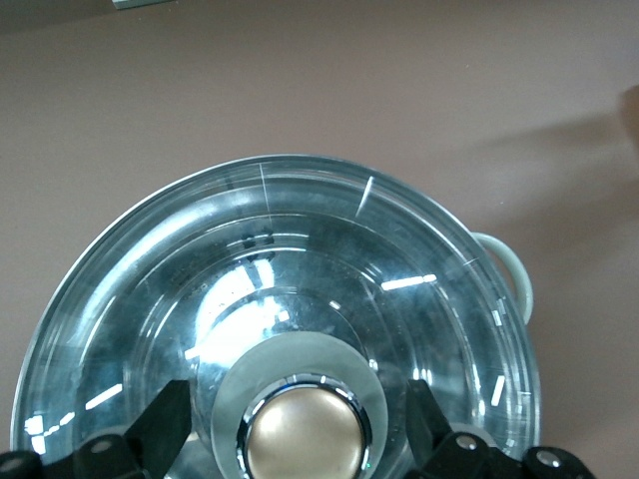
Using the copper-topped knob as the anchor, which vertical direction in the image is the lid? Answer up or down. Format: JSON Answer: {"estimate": "up"}
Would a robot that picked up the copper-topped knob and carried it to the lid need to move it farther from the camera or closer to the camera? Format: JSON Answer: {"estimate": "farther"}
